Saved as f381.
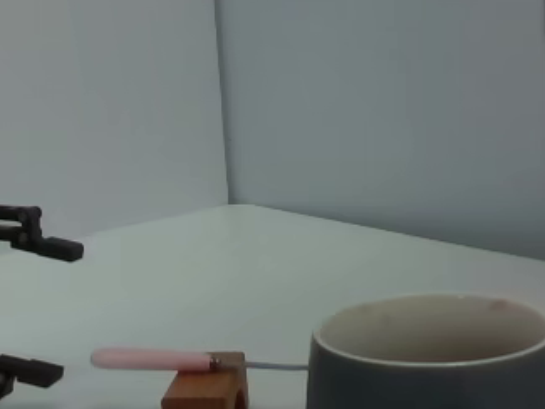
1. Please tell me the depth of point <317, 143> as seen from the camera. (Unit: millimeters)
950mm
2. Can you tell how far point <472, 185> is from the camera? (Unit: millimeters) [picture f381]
822mm
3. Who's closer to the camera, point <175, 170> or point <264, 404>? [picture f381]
point <264, 404>
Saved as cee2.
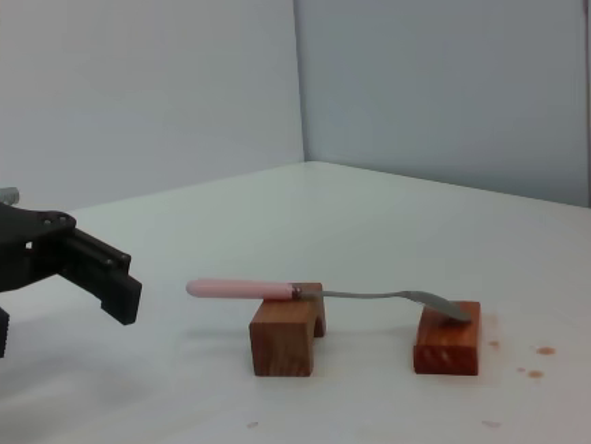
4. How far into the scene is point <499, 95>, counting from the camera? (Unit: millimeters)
772mm
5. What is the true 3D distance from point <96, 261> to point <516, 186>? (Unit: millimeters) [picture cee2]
492mm
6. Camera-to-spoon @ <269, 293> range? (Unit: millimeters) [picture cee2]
455mm
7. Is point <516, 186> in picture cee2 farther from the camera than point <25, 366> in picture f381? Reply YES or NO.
YES
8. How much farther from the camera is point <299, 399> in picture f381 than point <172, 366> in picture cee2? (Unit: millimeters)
71mm
